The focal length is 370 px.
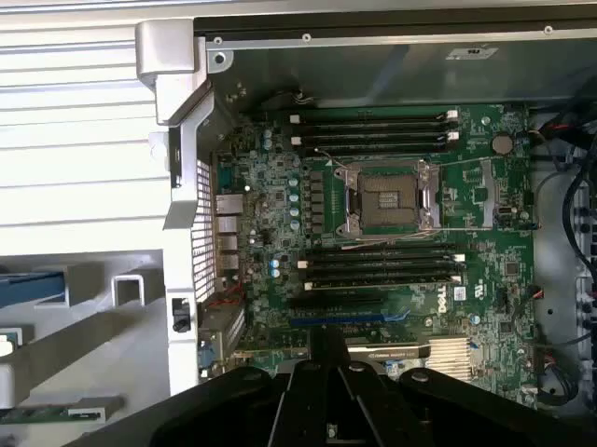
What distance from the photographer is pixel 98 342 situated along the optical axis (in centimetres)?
35.2

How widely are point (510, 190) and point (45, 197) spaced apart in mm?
470

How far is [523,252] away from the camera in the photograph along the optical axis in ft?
1.185

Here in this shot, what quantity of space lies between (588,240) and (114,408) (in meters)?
0.498

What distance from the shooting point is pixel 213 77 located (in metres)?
0.217

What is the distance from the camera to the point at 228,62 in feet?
0.682

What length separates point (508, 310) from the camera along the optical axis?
36.2 centimetres

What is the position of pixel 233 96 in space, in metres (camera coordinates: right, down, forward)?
(-0.048, -0.099, 0.275)

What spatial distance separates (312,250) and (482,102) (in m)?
0.222

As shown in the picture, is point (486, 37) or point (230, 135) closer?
point (486, 37)

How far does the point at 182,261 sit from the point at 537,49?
25.7cm

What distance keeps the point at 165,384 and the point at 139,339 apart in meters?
0.053

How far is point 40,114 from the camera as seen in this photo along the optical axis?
0.373m

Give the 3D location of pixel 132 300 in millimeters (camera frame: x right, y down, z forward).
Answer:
(-160, 71, 355)

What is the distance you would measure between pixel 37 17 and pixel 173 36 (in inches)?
10.99

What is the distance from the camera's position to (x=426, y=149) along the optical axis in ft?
1.164

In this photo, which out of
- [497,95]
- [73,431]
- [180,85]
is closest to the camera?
[180,85]

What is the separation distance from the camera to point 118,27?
0.370 metres

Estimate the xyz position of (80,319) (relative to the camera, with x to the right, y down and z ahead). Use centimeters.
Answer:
(-22.1, 9.4, 37.0)

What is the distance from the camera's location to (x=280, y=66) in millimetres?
240

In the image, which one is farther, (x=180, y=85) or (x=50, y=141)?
(x=50, y=141)

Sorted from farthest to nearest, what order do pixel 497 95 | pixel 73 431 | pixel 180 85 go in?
pixel 73 431 > pixel 497 95 > pixel 180 85

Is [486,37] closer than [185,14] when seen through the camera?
Yes
